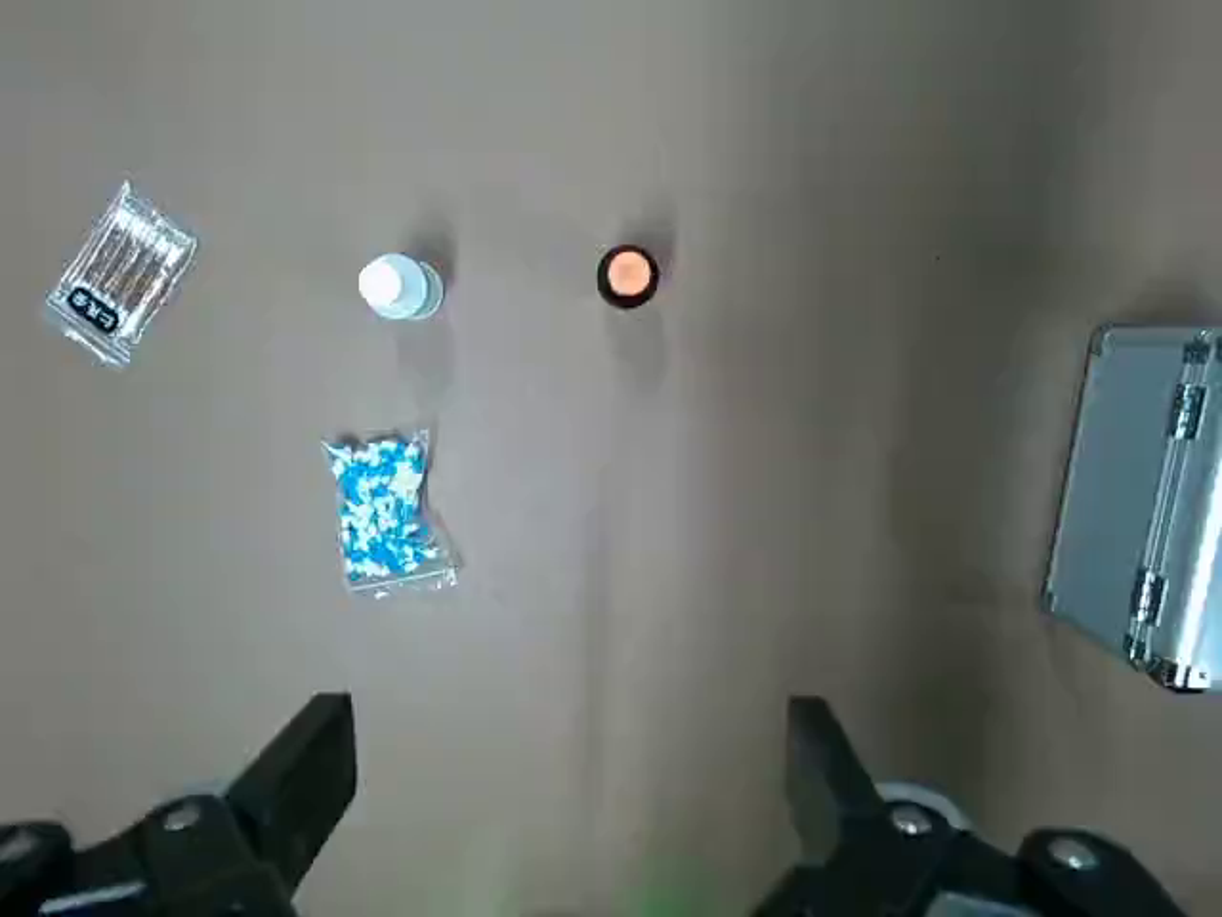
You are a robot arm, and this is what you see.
To fit around the cotton swabs, the fingers should spread 3.0 inches.
